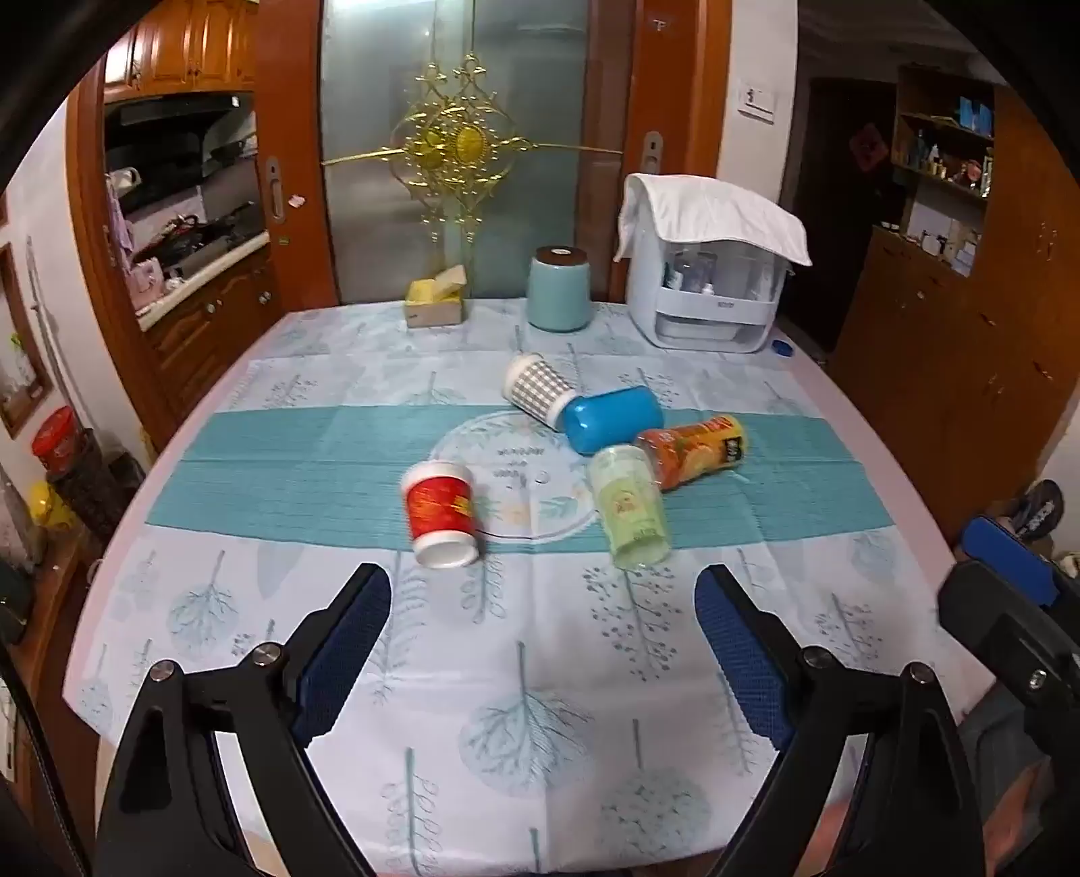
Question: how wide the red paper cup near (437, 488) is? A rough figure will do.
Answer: 6 centimetres

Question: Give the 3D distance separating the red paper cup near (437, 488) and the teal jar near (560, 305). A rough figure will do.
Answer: 44 centimetres

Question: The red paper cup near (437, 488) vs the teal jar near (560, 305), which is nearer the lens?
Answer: The red paper cup

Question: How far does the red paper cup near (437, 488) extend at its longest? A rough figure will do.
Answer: 10 centimetres

